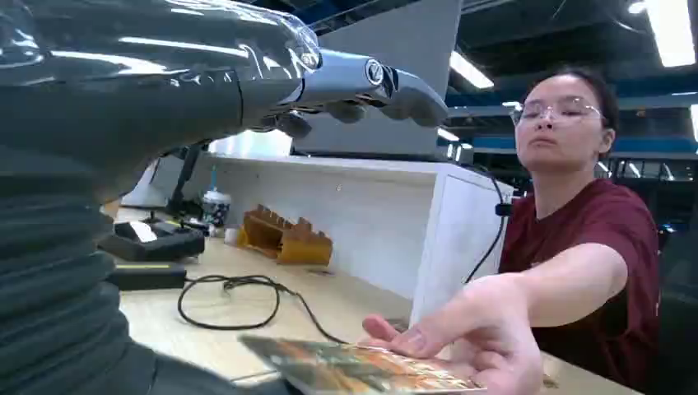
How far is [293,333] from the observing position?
1.410 feet

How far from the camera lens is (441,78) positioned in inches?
19.65

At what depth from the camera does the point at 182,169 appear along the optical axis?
1.03 meters

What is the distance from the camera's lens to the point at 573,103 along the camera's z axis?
23.08 inches

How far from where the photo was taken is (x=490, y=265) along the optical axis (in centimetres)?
59.4
